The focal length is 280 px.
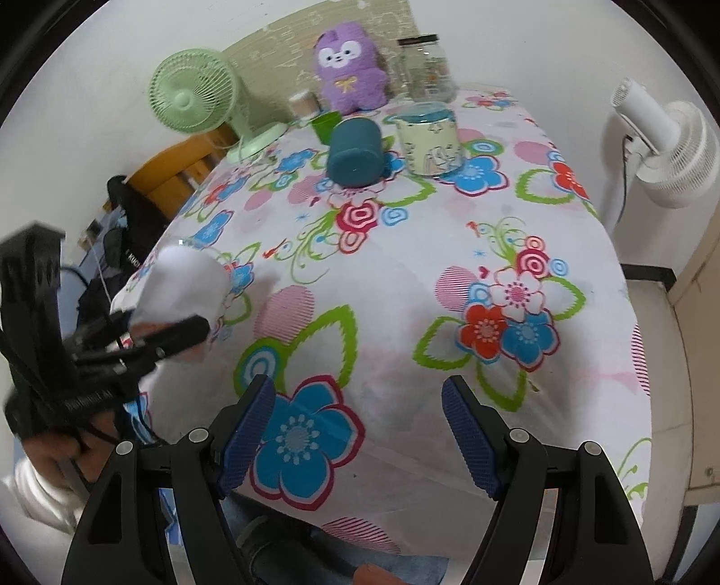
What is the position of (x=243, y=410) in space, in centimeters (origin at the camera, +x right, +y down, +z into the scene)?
(-4.0, 3.6, 8.5)

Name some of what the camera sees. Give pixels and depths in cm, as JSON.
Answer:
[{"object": "tablecloth", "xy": [405, 270], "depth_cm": 21.0}]

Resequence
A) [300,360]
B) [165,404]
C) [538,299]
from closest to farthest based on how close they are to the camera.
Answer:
1. [538,299]
2. [300,360]
3. [165,404]

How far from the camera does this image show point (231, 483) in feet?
0.208

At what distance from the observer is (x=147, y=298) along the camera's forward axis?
14.6cm

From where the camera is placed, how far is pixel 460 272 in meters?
0.192

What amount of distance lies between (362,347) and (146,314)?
15.1 cm

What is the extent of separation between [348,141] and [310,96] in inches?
16.24

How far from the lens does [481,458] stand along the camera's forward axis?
0.231ft

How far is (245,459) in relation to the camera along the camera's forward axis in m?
0.076

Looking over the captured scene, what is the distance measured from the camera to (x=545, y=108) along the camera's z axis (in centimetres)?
40.6

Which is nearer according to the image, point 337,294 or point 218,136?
point 337,294

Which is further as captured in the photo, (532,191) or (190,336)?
(532,191)

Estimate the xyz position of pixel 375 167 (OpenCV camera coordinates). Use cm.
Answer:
(1.8, -14.8, 26.7)

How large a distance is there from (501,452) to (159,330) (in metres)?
0.175

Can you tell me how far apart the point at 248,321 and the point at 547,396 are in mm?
241

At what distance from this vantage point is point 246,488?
0.153 meters

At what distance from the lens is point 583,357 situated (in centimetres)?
12.9
